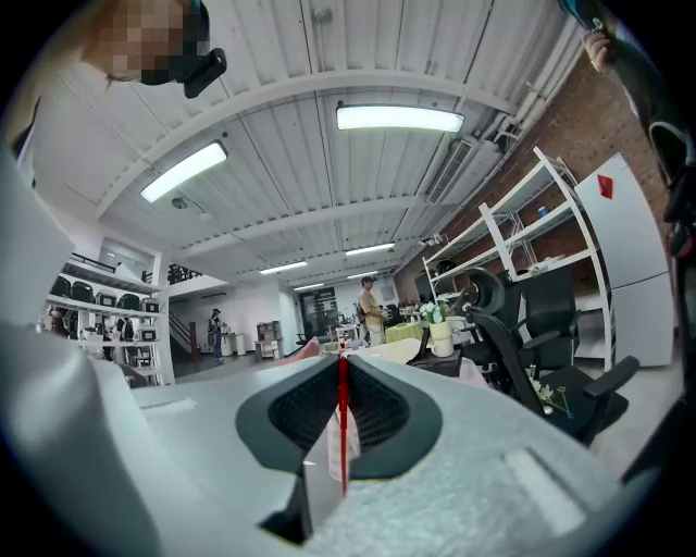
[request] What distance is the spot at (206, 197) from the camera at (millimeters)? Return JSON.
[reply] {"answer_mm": 1761}
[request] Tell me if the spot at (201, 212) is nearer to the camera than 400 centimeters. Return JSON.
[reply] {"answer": true}
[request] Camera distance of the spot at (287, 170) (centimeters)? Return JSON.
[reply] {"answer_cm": 180.0}
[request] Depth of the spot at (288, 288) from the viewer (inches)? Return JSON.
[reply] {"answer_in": 211.5}
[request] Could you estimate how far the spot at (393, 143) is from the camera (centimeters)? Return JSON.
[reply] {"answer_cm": 164.5}
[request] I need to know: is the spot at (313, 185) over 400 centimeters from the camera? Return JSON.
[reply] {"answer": false}
